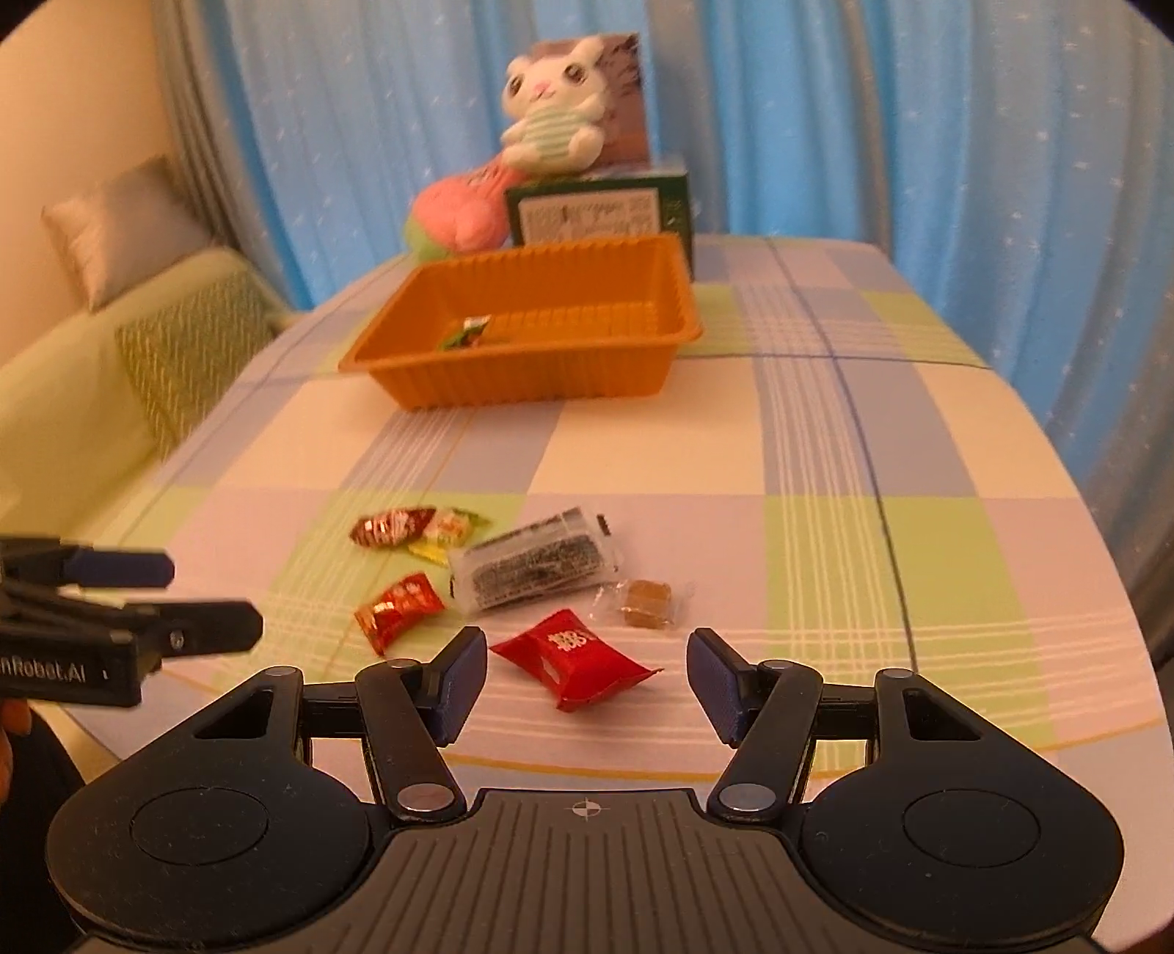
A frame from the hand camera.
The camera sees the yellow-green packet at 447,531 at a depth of 0.309 m.
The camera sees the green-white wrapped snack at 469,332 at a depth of 0.469 m.
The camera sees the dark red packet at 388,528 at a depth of 0.314 m.
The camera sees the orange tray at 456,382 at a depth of 0.402 m.
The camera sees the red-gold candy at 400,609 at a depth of 0.263 m.
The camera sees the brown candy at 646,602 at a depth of 0.257 m.
